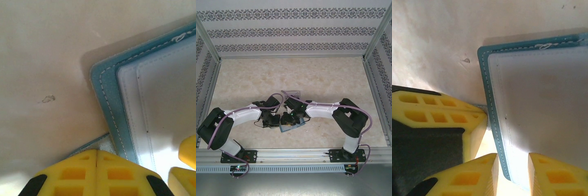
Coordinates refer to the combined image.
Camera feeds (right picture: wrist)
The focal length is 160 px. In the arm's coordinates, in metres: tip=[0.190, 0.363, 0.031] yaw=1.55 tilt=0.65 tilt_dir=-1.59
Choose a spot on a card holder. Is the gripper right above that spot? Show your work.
Card holder: pixel (557, 106)
Going straight down, the gripper lands at: (524, 148)
Gap right in the picture: about 0.016 m
Gap up in the picture: about 0.035 m
Picture right, in the arm's axes = (cos(yaw), sin(yaw)) = (cos(1.55), sin(1.55)) = (0.021, 1.000)
Picture up, in the arm's axes = (-sin(yaw), cos(yaw)) = (-1.000, 0.021)
Move = gap right * picture right + gap up * picture up = 0.016 * (0.021, 1.000) + 0.035 * (-1.000, 0.021) = (-0.035, 0.017) m
Goal = tip + move = (0.190, 0.363) + (-0.035, 0.017) = (0.155, 0.380) m
Length of the move = sqrt((-0.035)^2 + 0.017^2) = 0.039 m
Lined up (within 0.02 m)? 0.039 >= 0.02, so no
